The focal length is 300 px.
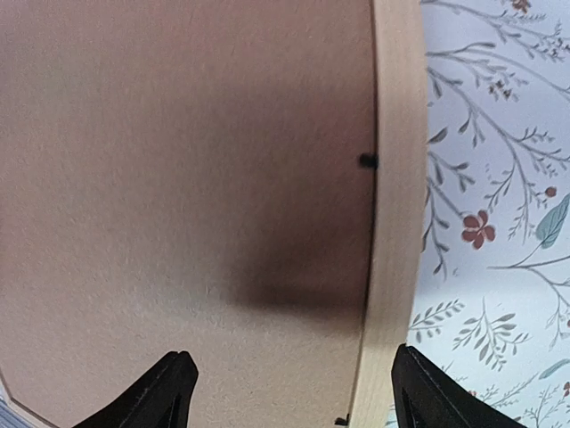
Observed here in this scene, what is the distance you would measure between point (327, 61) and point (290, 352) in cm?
11.7

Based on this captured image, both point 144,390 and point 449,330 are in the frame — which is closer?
point 144,390

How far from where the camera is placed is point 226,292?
0.119 metres

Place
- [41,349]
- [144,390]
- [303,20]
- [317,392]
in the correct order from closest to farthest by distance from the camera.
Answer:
[144,390]
[303,20]
[317,392]
[41,349]

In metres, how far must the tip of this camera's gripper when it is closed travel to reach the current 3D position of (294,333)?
0.025

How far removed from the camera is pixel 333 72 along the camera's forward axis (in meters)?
0.103

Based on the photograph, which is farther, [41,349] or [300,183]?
[41,349]

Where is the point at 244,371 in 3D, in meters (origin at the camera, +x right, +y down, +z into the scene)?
(-0.019, 0.072, 0.125)

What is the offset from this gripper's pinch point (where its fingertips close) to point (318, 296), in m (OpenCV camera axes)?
(0.011, -0.020, 0.022)

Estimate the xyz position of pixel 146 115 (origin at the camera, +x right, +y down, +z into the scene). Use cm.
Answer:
(-5.8, -4.0, 11.3)

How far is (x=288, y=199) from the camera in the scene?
0.364ft

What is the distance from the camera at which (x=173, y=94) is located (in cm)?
11.0

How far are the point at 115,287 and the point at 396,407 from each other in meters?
0.130

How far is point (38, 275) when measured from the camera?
0.135 m

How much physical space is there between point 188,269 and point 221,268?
0.048ft

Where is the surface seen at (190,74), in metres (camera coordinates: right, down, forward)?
(-0.038, -0.055, 0.108)

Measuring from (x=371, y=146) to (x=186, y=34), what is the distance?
0.287 feet

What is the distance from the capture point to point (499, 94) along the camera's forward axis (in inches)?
4.42

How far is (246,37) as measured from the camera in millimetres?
104

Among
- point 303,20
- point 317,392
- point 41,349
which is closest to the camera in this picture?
point 303,20

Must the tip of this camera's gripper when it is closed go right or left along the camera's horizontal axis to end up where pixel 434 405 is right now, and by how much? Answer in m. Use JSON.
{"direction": "right", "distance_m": 0.037}

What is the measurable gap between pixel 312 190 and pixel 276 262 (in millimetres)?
30

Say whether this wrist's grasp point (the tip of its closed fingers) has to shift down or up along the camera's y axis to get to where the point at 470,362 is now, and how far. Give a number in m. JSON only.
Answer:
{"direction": "down", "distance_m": 0.030}

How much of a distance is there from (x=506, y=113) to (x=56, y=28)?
24.0 cm

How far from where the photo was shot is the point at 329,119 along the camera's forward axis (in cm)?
10.6

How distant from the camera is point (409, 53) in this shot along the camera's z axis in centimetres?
9.4

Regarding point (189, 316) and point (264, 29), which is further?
point (189, 316)
